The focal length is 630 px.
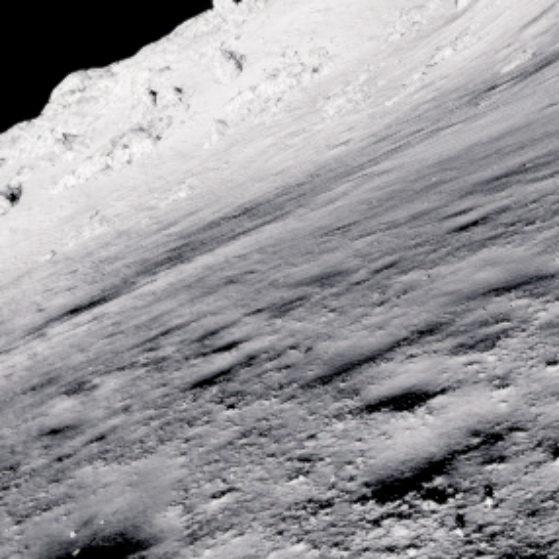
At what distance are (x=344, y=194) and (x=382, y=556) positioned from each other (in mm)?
17137

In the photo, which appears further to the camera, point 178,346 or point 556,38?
point 556,38

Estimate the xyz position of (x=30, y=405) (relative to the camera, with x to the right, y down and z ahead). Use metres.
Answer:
(-3.98, 2.12, 10.54)

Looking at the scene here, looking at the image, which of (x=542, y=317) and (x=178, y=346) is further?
(x=178, y=346)

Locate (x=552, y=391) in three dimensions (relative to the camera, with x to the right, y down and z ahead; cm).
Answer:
(170, 69, 365)

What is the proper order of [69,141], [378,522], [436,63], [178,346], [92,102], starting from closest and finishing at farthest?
1. [378,522]
2. [178,346]
3. [436,63]
4. [69,141]
5. [92,102]

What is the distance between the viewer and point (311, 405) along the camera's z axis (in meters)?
5.07

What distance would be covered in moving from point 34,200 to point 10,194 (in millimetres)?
2923

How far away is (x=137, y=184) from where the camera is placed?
56766 mm

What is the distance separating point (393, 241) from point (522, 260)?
362cm

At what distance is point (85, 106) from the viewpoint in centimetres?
7650

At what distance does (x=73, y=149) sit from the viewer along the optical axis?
2685 inches

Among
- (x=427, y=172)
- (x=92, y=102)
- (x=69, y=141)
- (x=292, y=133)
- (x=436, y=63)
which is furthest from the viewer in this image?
(x=92, y=102)

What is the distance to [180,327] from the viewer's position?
10.8 m

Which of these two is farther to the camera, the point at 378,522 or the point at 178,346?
the point at 178,346

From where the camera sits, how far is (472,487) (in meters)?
3.10

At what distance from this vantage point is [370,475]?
12.0ft

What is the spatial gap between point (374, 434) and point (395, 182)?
1308 cm

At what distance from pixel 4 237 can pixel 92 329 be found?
4820 centimetres

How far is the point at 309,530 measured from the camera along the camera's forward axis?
3.39 metres

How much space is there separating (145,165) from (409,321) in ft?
183

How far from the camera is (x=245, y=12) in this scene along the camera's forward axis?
70882 mm

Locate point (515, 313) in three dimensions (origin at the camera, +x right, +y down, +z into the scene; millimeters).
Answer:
(1957, 287, 5018)
